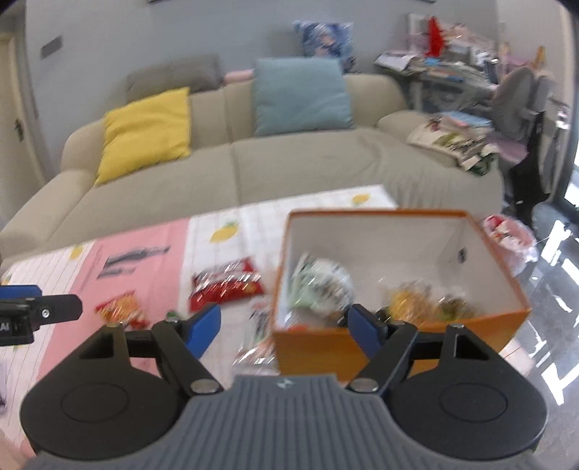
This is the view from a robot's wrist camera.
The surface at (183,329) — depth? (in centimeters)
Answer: 9.7
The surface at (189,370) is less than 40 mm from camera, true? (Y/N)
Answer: N
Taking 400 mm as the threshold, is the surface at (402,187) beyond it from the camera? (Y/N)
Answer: Y
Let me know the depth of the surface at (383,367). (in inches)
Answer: 2.5
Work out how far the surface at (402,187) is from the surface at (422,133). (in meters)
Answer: 0.431
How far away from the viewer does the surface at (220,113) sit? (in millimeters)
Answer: 1129
